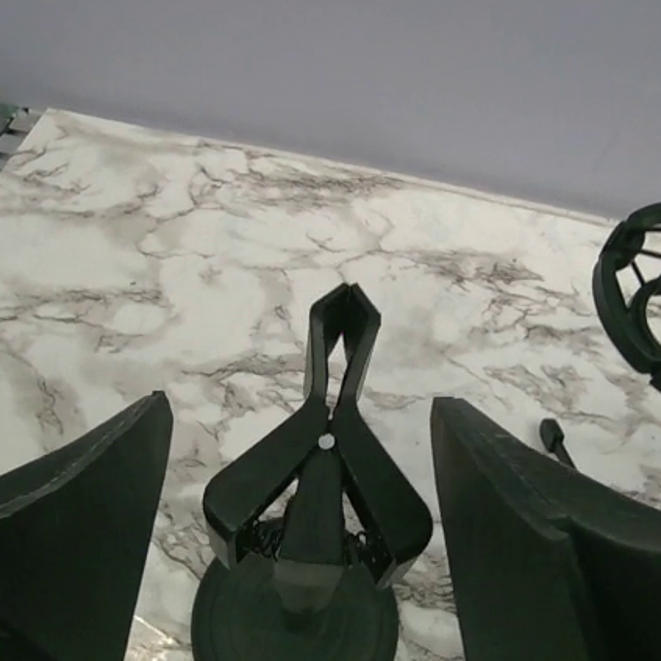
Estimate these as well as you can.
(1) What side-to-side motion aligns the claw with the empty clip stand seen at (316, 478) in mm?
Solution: right 3 mm
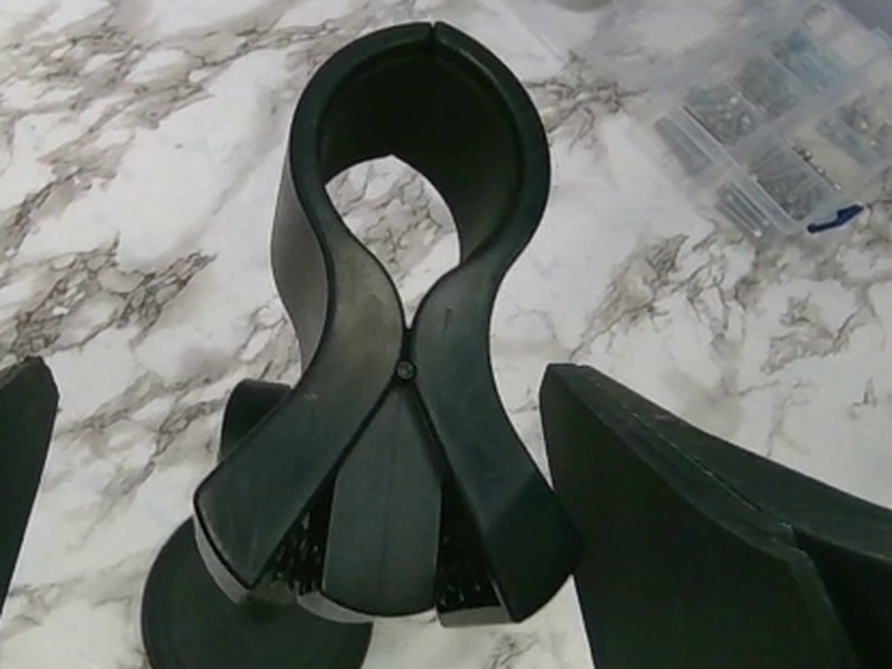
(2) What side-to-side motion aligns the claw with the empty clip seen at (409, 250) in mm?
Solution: right 50 mm
